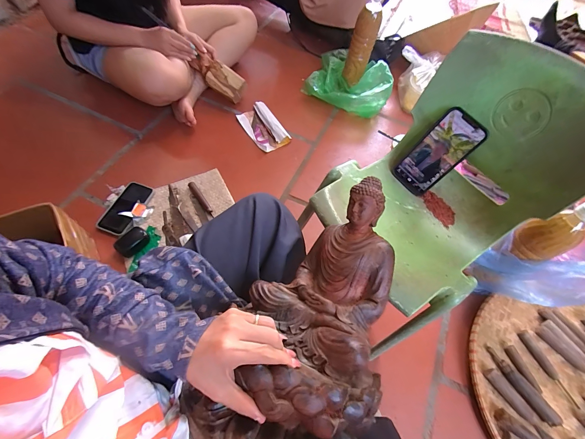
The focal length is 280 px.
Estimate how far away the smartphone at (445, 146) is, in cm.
52.6
